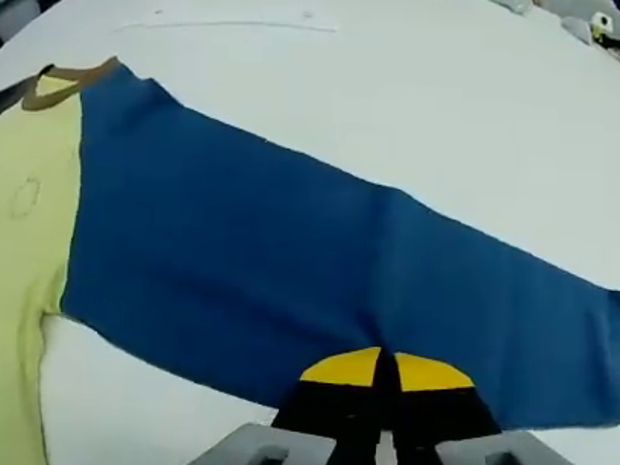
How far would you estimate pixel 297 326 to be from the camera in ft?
0.417

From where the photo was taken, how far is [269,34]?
26.3 centimetres

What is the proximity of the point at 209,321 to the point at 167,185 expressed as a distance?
0.078 metres

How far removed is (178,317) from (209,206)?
0.186ft

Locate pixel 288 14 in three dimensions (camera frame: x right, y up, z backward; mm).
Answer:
(-36, 236, -294)

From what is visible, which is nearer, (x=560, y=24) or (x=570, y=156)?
(x=570, y=156)

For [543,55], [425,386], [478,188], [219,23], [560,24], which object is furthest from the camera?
[560,24]

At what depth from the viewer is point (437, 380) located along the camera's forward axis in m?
0.082

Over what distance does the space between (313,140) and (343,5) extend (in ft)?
0.865

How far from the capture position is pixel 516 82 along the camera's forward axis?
25.5 centimetres

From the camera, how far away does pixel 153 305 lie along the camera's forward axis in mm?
127

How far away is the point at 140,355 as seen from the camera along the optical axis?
116mm

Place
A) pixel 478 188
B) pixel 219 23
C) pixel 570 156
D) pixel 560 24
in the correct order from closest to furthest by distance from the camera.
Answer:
pixel 478 188, pixel 570 156, pixel 219 23, pixel 560 24

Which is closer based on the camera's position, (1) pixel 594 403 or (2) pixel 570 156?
(1) pixel 594 403

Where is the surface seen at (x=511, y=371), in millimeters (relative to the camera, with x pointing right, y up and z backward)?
(86, -66, -113)

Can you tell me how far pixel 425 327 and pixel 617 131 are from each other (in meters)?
0.372

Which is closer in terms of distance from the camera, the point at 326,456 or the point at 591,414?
the point at 326,456

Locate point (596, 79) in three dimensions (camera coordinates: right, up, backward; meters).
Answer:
(0.456, 0.250, -0.320)

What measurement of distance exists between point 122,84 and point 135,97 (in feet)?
0.104

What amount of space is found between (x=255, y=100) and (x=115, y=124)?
10.2 centimetres

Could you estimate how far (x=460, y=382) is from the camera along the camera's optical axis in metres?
0.080

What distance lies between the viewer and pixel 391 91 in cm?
21.9

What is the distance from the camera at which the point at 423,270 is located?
0.142 m
